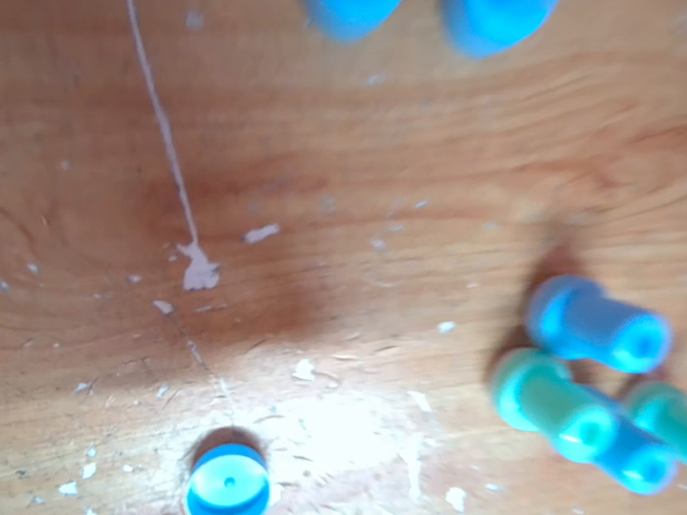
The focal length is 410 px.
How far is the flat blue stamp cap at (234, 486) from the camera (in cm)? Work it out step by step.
Actual span ≈ 2.7 cm
Edge pixels: (187, 480), (270, 492)
Span in pixels = √((270 − 187)² + (492 − 480)²) = 84 px
Distance = focal length × actual span ÷ span in pixels = 410 × 2.7 ÷ 84 = 13.2 cm
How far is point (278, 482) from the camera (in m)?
0.14
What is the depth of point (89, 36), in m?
0.10
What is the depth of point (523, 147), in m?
0.13
